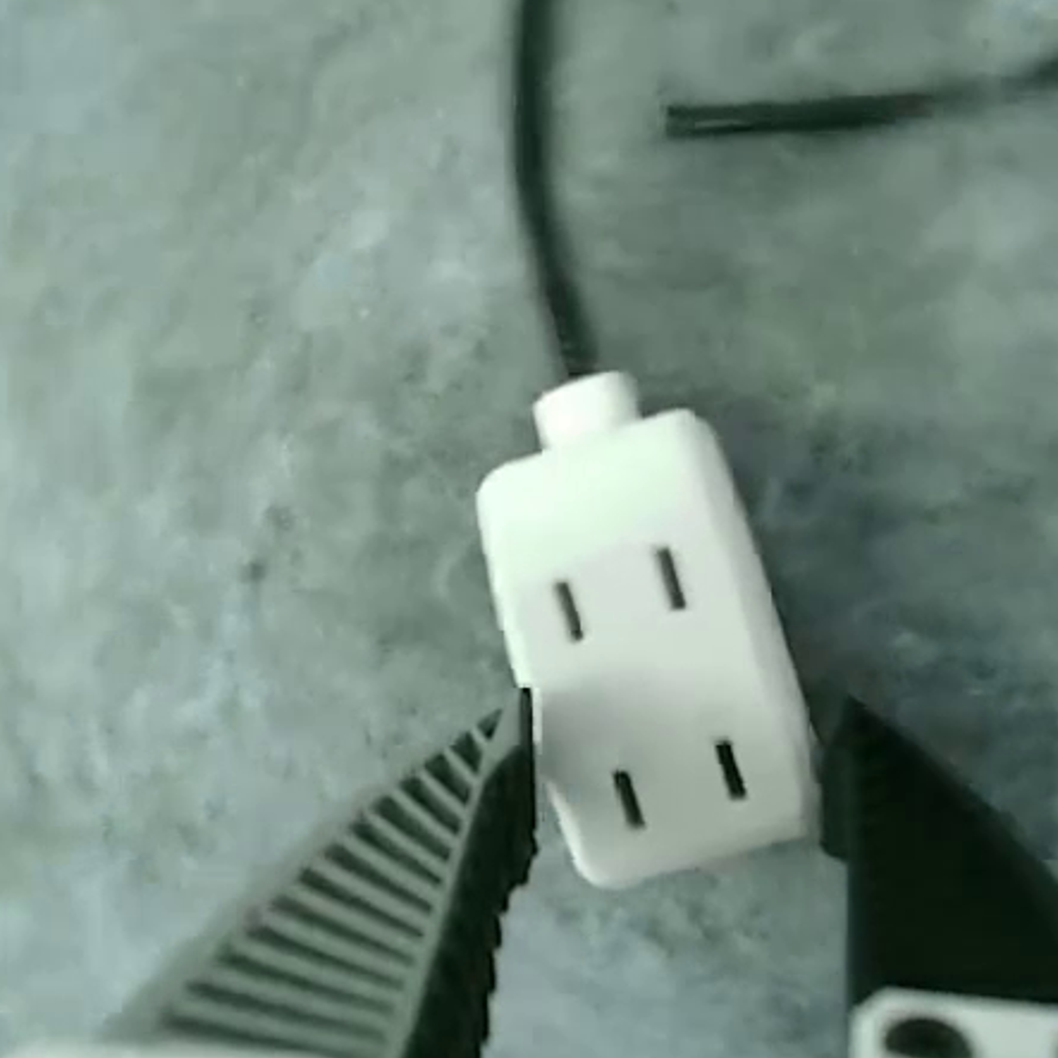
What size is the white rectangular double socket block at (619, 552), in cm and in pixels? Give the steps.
True size ≈ 5.4 cm
Edge pixels: (571, 382), (708, 862)
Size in the image = √((708 - 571)² + (862 - 382)²) = 499 px
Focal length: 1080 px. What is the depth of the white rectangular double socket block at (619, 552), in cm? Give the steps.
Depth = focal length · true size / size in the image = 1080 · 5.4 / 499 = 11.7 cm
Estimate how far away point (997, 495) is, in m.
0.132
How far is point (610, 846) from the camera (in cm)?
11.1
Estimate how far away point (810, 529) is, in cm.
13.5
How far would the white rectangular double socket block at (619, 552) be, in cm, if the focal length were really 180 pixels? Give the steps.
Depth = focal length · true size / size in the image = 180 · 5.4 / 499 = 1.9 cm
